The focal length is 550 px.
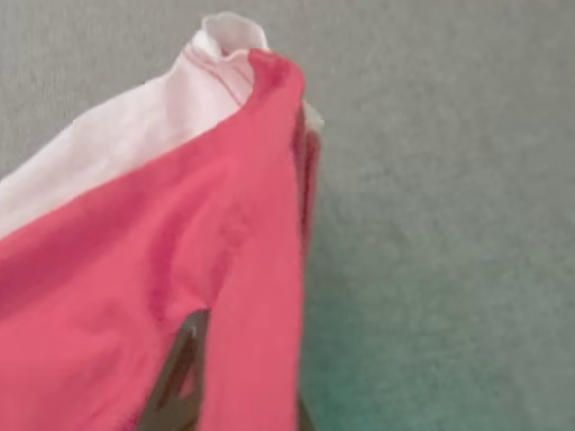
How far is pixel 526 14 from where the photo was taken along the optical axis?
208 mm

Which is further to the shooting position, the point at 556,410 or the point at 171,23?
the point at 171,23

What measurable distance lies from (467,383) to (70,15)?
21.0 cm

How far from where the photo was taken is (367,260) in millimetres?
162

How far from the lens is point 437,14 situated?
0.21 m

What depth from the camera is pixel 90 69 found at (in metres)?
0.21

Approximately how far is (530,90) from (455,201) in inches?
1.93

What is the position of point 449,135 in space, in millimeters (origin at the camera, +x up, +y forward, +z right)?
(24, 182, 49)

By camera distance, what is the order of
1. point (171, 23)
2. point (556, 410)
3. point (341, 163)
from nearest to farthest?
1. point (556, 410)
2. point (341, 163)
3. point (171, 23)

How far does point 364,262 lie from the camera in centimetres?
16.2

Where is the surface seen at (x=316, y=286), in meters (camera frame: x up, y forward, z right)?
(-0.020, 0.158, 0.008)

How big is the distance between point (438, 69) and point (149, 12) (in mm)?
115

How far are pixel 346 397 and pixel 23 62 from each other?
184mm

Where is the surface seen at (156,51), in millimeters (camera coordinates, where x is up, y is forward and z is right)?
(63, 215, -50)

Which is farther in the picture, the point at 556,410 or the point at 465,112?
the point at 465,112

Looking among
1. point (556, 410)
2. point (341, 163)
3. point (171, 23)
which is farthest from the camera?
point (171, 23)

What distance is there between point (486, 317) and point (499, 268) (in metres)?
0.01

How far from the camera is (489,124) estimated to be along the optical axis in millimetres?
184

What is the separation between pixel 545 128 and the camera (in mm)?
182

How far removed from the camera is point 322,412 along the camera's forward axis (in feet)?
0.46

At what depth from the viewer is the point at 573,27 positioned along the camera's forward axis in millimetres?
204

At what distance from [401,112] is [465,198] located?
0.120 ft
